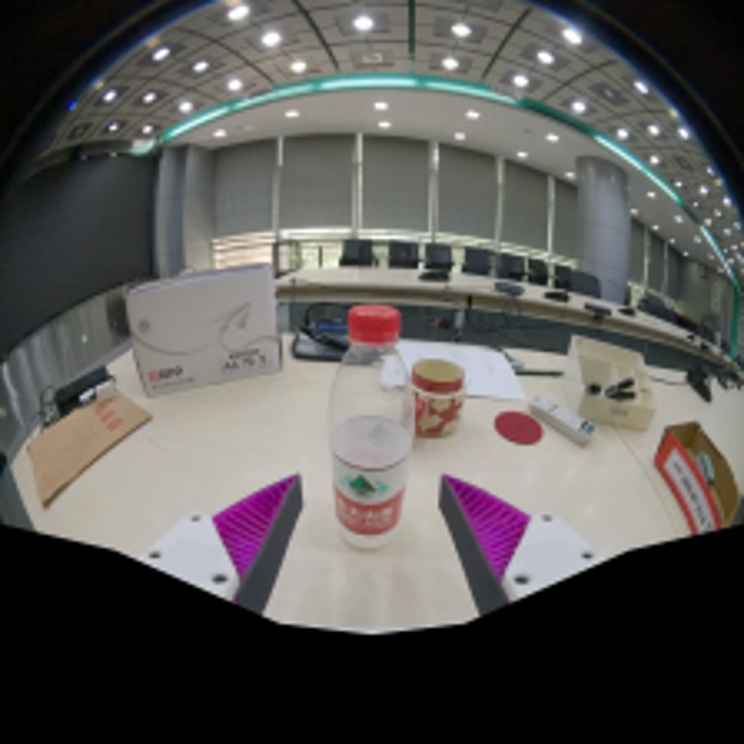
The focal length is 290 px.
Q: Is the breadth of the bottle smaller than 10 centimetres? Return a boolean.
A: True
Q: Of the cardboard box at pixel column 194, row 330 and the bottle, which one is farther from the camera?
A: The cardboard box.
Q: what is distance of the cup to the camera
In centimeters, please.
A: Approximately 38.5 centimetres.
